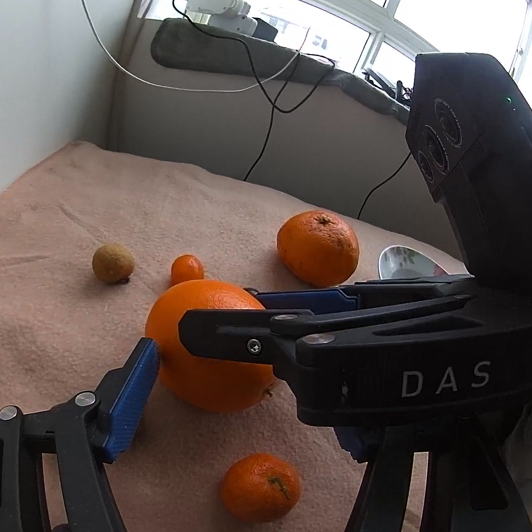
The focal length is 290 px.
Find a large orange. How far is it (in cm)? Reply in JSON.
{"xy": [316, 245], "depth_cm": 21.7}
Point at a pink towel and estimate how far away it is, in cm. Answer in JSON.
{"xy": [13, 320], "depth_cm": 13.6}
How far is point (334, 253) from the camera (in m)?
0.22
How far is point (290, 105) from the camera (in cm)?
40.2
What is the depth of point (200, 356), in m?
0.10
